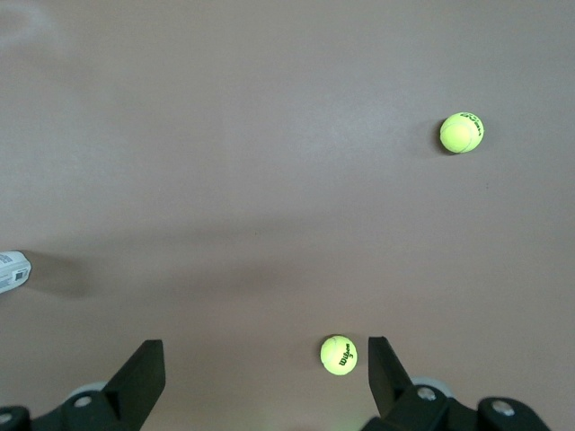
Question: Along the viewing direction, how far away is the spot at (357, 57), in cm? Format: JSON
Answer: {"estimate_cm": 60.8}

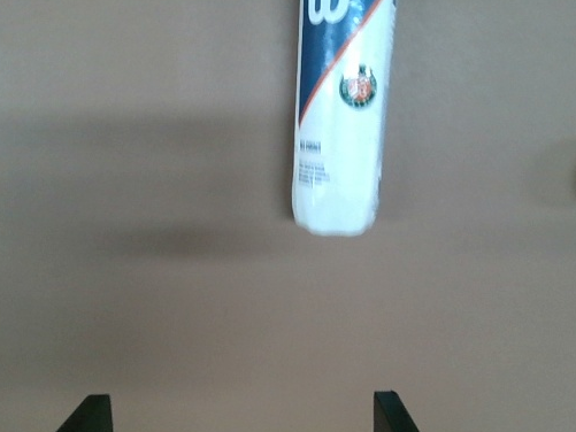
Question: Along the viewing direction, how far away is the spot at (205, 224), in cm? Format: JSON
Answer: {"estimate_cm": 42.9}

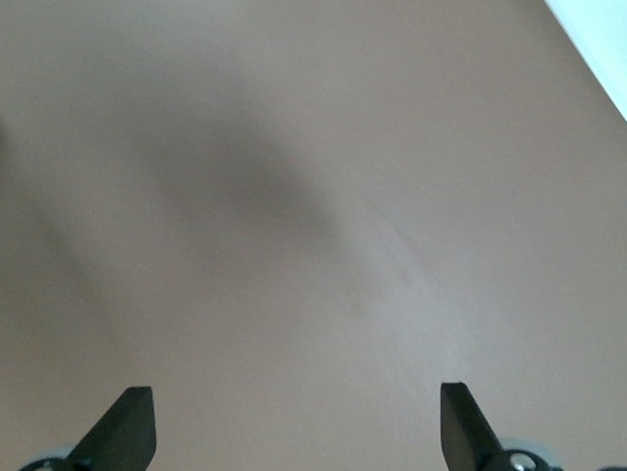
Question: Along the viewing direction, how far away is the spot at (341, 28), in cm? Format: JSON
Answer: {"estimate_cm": 40.8}

